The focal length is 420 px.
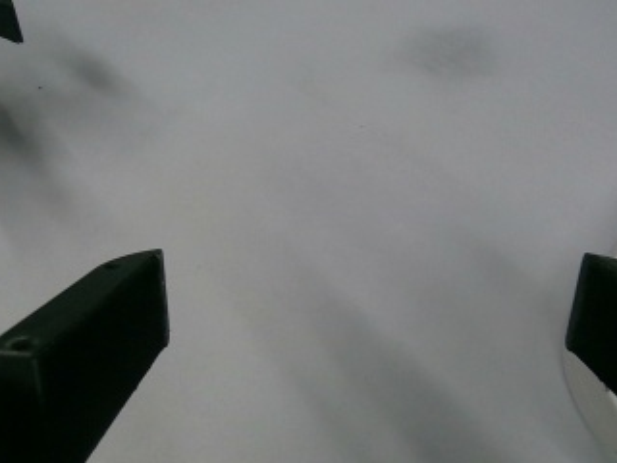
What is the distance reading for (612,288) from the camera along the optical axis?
0.254ft

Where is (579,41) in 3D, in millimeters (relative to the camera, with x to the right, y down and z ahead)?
(172, -120, 258)

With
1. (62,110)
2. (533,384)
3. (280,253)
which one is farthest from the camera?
(62,110)

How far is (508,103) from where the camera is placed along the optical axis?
244mm

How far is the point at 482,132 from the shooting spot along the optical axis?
0.236 m

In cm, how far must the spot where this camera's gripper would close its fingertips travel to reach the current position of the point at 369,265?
9.8

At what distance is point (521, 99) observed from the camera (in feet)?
0.798

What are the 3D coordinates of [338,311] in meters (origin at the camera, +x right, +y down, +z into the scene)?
(0.014, 0.038, 0.200)

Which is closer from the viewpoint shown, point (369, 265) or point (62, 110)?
point (369, 265)

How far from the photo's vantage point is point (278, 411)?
0.597 ft

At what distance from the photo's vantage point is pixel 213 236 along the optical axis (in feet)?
0.773

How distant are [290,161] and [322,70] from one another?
81 mm

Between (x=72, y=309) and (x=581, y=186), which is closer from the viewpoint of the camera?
(x=72, y=309)

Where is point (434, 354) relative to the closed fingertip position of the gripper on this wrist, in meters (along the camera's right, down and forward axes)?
(0.042, 0.047, 0.069)

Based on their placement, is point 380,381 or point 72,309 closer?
point 72,309

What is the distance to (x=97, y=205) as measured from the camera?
26.5cm

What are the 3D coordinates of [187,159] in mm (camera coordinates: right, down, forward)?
(-77, -46, 270)

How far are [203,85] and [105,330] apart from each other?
0.878 feet

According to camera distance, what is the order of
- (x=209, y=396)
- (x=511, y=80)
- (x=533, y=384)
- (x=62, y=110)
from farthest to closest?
1. (x=62, y=110)
2. (x=511, y=80)
3. (x=209, y=396)
4. (x=533, y=384)

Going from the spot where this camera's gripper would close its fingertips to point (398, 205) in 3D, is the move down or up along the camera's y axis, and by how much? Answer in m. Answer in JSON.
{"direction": "up", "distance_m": 0.020}

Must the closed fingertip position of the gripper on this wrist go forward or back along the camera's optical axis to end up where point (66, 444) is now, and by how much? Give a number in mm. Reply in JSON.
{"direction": "back", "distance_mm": 51}

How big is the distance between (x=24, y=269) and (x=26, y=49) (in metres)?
0.238

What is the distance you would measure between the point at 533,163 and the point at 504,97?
0.051 metres

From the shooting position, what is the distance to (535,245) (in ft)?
0.643

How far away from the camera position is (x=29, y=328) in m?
0.063

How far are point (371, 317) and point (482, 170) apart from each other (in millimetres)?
102

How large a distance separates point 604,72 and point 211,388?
28.1cm
